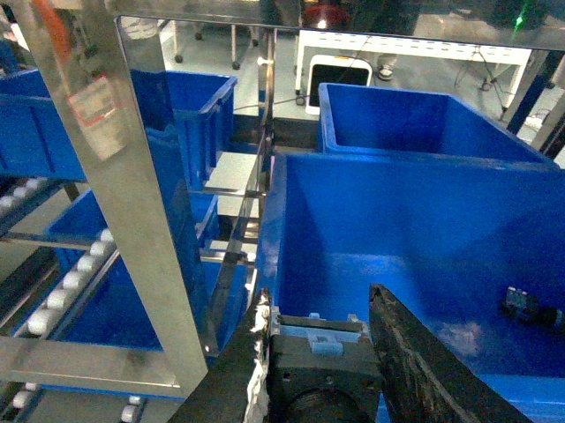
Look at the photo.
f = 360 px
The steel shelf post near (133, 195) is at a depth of 180 mm.
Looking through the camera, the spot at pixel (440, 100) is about 930 mm away.
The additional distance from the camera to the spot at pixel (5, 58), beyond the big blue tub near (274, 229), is 589 mm.
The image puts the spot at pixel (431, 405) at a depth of 65 mm.
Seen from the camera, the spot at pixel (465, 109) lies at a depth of 830 mm.
